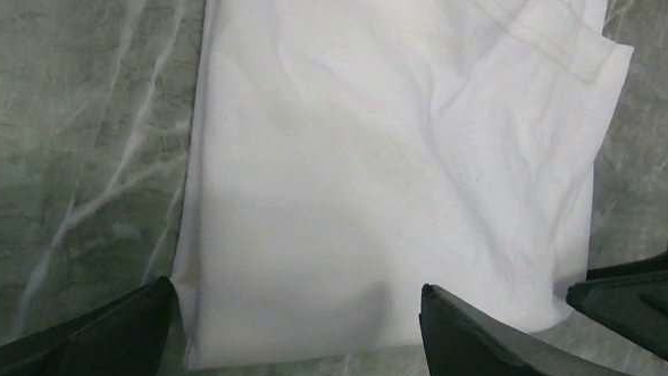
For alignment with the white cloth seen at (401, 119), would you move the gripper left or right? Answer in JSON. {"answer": "right"}
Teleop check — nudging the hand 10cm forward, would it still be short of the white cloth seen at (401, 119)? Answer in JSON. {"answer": false}
